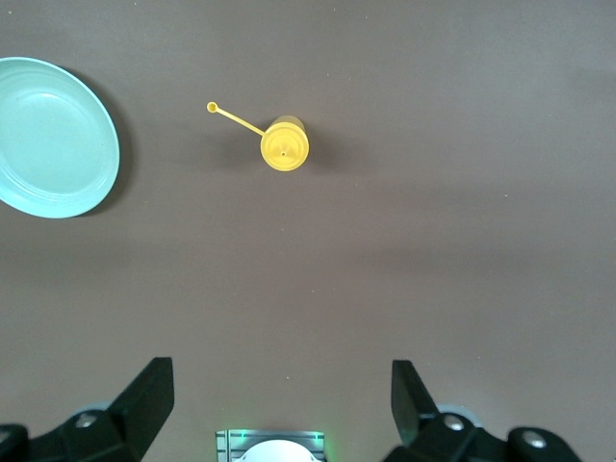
**Does the camera see the point at x=36, y=54 at a greater distance than the point at x=325, y=374?**
no

**For this image, is the camera closer to the point at x=398, y=341 or not, when compared with the point at x=112, y=151?**
no

**For the point at x=306, y=39 and the point at x=239, y=444, whose distance to the camera is larger?**
the point at x=239, y=444

